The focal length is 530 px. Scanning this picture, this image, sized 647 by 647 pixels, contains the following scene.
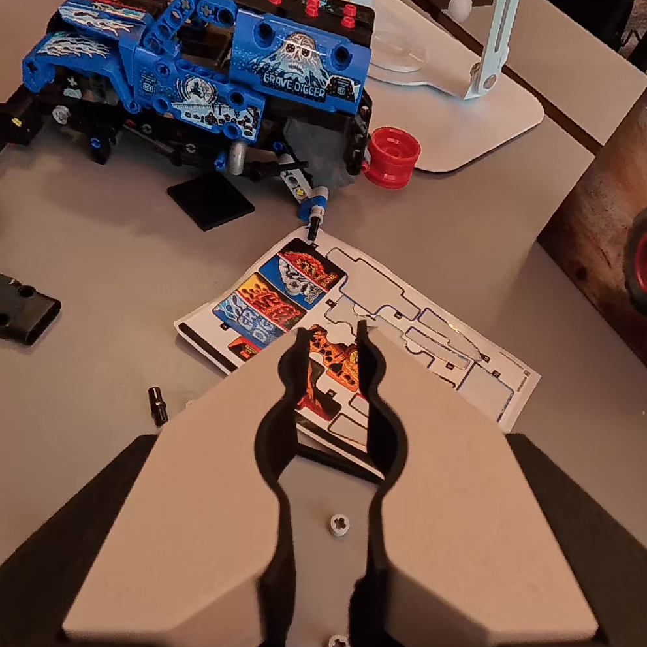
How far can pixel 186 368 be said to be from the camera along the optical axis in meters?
0.221

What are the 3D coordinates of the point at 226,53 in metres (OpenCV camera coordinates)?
(-0.045, -0.124, 0.264)

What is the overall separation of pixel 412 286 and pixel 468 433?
19.4 cm

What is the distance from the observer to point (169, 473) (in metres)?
0.083

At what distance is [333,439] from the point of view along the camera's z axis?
0.213m

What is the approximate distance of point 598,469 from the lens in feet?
0.768

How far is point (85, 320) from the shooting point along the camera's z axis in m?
0.225

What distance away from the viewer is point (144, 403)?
8.16 inches

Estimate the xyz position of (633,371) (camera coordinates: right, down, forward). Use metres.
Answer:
(0.167, 0.028, 0.278)

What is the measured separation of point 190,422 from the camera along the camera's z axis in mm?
96

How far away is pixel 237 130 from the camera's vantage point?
10.03 inches

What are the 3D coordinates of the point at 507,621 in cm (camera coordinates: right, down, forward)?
(2.3, 3.7, 6.0)

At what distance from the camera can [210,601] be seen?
0.063 m
